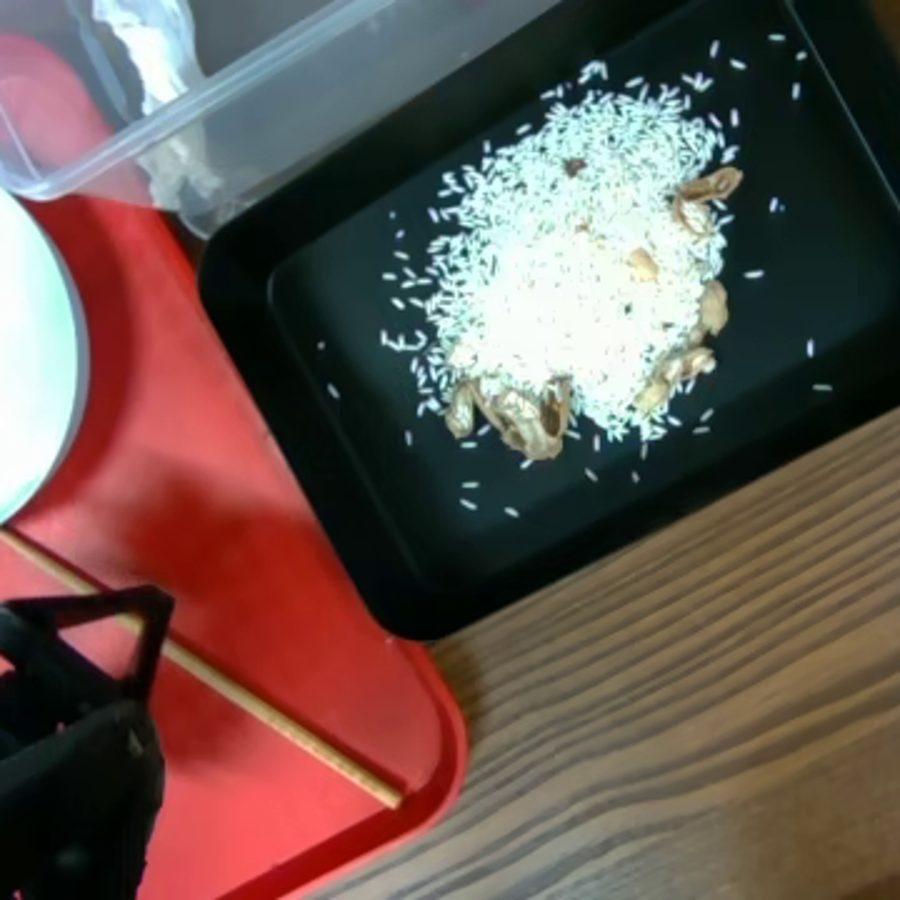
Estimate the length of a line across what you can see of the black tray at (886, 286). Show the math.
Actual size ≈ 19.1 cm
Edge pixels: (484, 56), (719, 494)
Size in pixels = √((719 − 484)² + (494 − 56)²) = 497 px
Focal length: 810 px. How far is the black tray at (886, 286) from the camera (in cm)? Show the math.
Distance = focal length × actual size ÷ size in pixels = 810 × 19.1 ÷ 497 = 31.1 cm
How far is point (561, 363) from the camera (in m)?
0.34
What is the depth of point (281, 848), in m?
0.39
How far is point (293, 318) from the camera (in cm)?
35.8
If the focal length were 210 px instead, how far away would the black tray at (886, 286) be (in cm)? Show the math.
Distance = focal length × actual size ÷ size in pixels = 210 × 19.1 ÷ 497 = 8.1 cm
